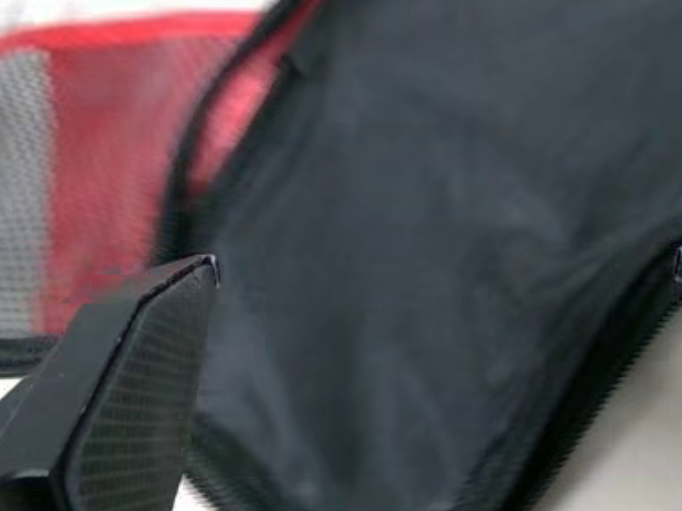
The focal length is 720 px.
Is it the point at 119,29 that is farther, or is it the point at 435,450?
the point at 119,29

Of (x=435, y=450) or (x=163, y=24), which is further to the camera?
(x=163, y=24)

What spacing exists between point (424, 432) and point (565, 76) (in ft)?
0.35

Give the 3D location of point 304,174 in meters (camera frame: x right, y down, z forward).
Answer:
(-0.010, -0.023, 0.204)

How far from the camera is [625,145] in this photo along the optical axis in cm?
18.0

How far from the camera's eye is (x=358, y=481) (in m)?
0.16

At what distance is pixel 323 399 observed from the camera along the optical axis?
17.1 centimetres

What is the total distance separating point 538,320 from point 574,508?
0.04 meters

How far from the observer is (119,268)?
213 millimetres

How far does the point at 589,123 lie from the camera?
0.19 meters

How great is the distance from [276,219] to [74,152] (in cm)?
8.7

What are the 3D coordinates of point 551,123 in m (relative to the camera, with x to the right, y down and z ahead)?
(0.057, -0.036, 0.191)

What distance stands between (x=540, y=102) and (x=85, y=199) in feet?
0.47

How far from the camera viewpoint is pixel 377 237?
187 mm

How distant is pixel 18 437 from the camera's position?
0.06 metres

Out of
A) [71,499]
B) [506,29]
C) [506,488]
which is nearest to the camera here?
[71,499]

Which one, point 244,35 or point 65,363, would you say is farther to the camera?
point 244,35

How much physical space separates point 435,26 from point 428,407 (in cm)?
12.1

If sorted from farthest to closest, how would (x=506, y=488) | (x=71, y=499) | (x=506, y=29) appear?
(x=506, y=29)
(x=506, y=488)
(x=71, y=499)

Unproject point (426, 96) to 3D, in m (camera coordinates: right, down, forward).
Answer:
(0.025, -0.047, 0.206)

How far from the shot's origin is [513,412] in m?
0.15

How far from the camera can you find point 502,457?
15.1 centimetres

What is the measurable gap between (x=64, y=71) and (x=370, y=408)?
178mm
